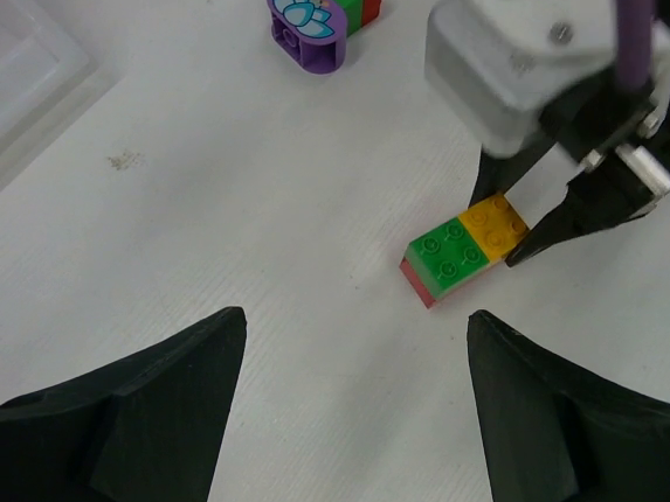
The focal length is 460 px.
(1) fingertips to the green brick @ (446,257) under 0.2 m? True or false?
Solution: true
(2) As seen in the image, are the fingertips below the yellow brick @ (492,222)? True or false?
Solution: true
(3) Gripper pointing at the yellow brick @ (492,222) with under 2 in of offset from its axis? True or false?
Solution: false
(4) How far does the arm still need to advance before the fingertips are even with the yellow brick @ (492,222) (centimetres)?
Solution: 9.8 cm
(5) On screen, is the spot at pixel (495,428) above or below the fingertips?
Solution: below
